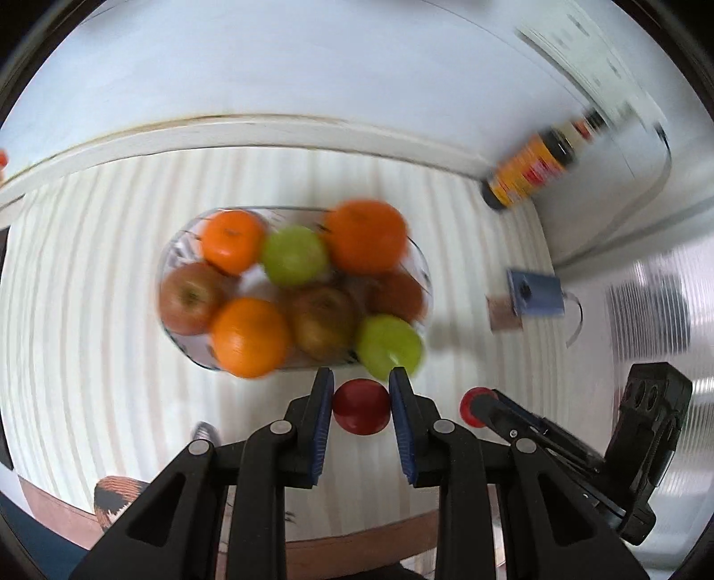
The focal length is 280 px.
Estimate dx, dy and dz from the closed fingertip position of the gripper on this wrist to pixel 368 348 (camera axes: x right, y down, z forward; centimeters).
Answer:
(0.8, 0.3, 9.7)

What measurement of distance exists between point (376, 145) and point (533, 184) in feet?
0.81

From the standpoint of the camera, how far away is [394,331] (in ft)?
0.73

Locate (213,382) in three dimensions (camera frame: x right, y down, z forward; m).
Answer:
(-0.142, 0.078, 0.233)

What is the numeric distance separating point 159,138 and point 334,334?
32.9 centimetres

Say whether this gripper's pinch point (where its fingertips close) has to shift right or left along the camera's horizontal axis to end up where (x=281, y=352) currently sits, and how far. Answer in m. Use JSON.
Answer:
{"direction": "left", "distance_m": 0.058}

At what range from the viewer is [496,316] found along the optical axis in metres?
0.35

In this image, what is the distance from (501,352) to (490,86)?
35.6 cm

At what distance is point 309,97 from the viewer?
9.71 inches

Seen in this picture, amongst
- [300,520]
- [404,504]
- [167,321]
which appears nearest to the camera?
[167,321]

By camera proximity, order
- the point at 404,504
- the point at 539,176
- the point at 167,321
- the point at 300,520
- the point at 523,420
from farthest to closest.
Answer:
1. the point at 539,176
2. the point at 404,504
3. the point at 300,520
4. the point at 167,321
5. the point at 523,420

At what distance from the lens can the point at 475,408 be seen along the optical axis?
0.18 meters

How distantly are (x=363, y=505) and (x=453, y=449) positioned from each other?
0.27 meters

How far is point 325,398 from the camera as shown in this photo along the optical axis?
98 mm

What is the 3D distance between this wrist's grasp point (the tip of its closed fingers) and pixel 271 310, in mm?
98

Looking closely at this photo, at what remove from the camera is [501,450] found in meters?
0.06

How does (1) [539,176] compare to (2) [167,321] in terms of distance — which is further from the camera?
(1) [539,176]

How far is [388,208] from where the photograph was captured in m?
0.24

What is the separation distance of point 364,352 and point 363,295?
0.06 m

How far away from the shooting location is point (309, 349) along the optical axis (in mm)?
225

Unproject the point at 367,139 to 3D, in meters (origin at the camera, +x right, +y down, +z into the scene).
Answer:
(0.011, -0.219, 0.320)

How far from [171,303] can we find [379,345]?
174mm

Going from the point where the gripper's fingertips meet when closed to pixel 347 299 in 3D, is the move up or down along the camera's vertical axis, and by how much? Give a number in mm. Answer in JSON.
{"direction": "up", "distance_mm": 38}

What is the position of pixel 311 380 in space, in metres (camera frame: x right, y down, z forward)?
(-0.047, 0.077, 0.263)

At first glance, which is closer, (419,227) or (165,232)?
(165,232)

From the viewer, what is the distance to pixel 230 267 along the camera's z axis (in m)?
0.22
